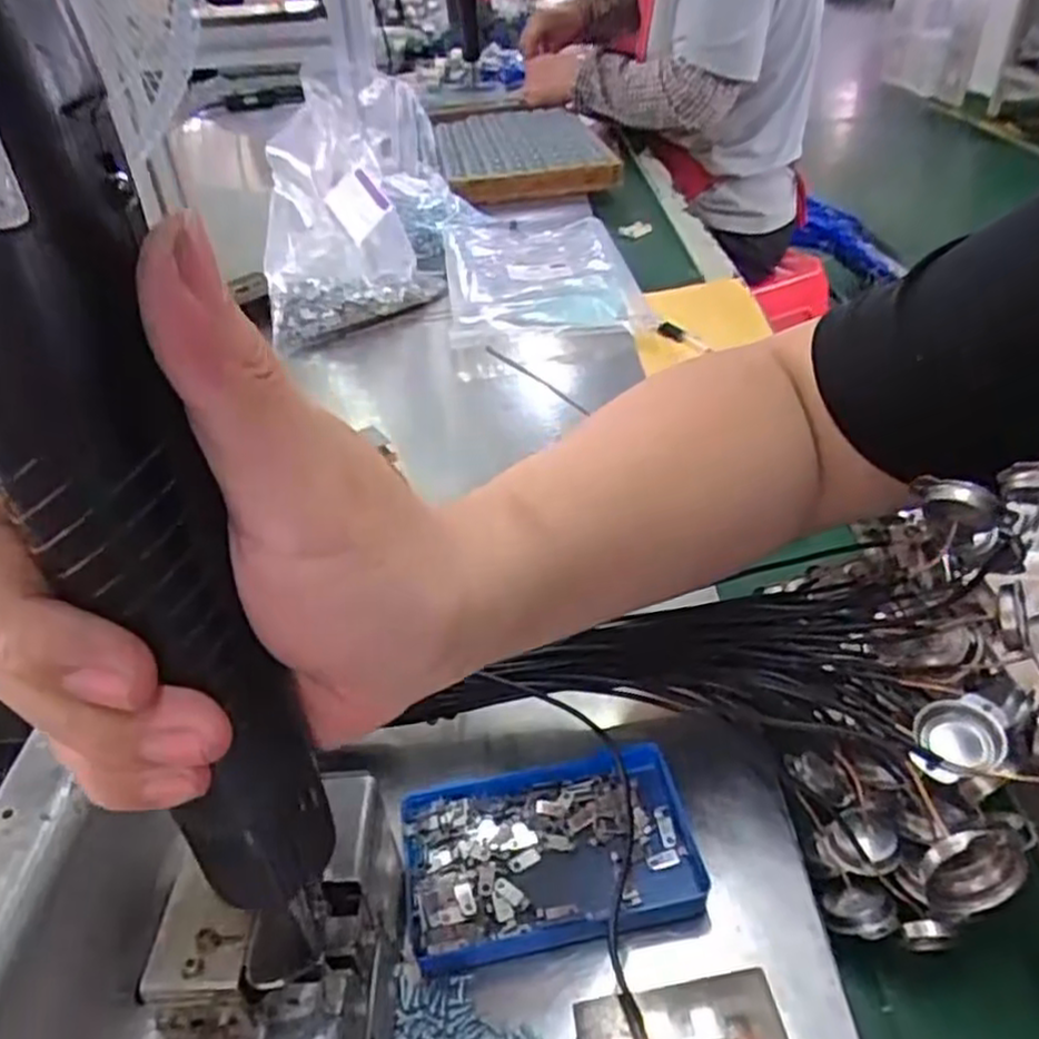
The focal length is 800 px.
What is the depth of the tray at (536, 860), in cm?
32.3
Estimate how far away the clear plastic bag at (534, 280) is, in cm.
84.2
